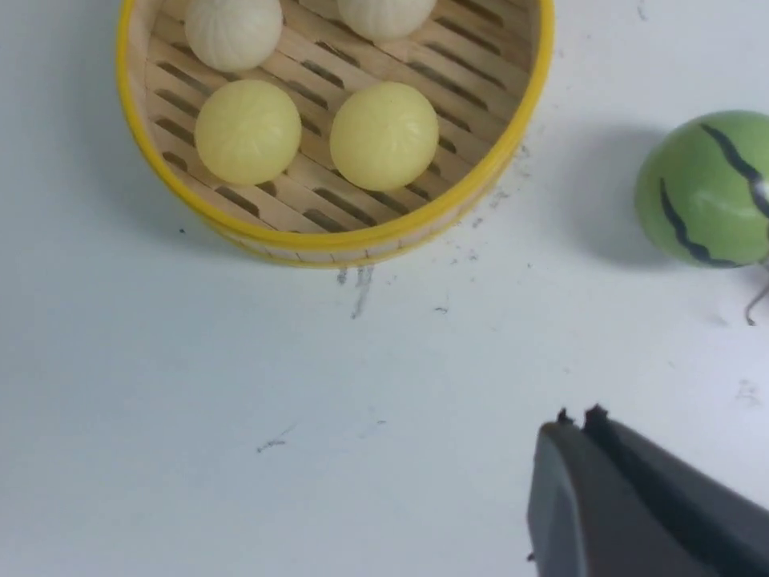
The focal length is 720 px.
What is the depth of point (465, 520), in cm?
39.6
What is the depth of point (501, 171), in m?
0.40
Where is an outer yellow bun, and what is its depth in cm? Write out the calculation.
Location: (386, 119)
Endpoints: (384, 82), (384, 191)
Span in pixels = 191 - 82 = 109 px
Actual span ≈ 5.5 cm
Depth = focal length · actual span / span in pixels = 720 · 5.5 / 109 = 36.3 cm
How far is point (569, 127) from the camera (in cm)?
41.7
